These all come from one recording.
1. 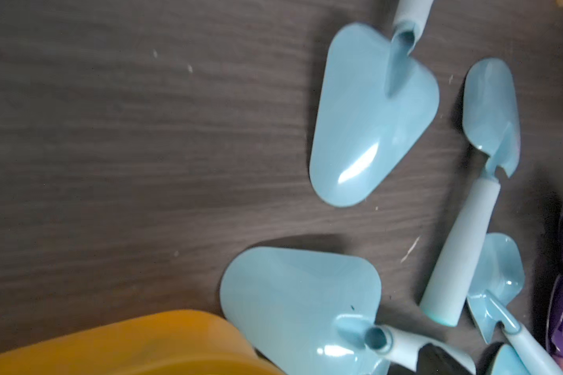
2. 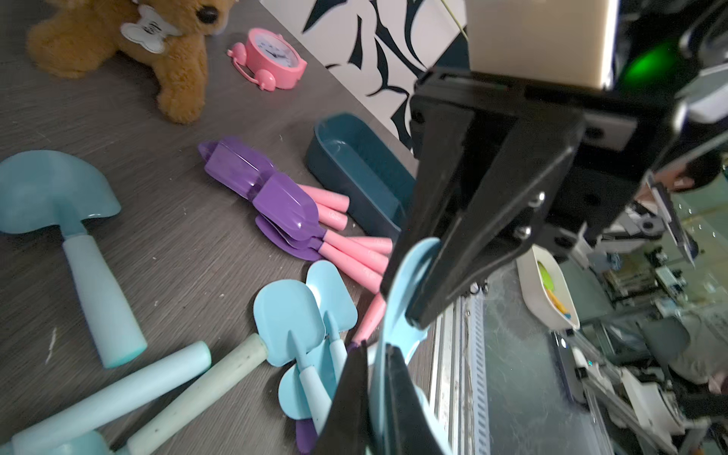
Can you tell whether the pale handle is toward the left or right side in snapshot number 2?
Left.
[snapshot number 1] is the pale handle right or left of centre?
Right.
